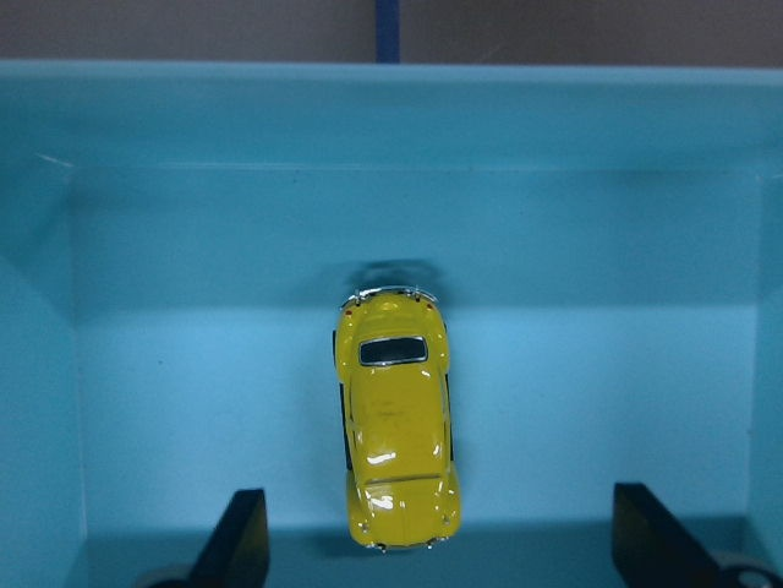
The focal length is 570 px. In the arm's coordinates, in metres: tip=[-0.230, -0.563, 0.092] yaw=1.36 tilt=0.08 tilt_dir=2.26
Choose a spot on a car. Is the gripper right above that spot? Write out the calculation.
Car: pixel (393, 452)
Spot straight below the gripper: (420, 447)
Error right in the picture ~ -0.010 m
Error up in the picture ~ -0.001 m
Picture right, in the arm's axes = (cos(yaw), sin(yaw)) = (cos(1.36), sin(1.36)) = (0.209, 0.978)
Picture up, in the arm's axes = (-sin(yaw), cos(yaw)) = (-0.978, 0.209)
Move = error right * picture right + error up * picture up = -0.010 * (0.209, 0.978) + (-0.001) * (-0.978, 0.209) = (-0.001, -0.010) m
Goal = tip + move = (-0.230, -0.563) + (-0.001, -0.010) = (-0.231, -0.573) m
Length of the move = sqrt((-0.001)**2 + (-0.010)**2) = 0.010 m
Lined up (within 0.02 m)? 0.010 < 0.02, so yes
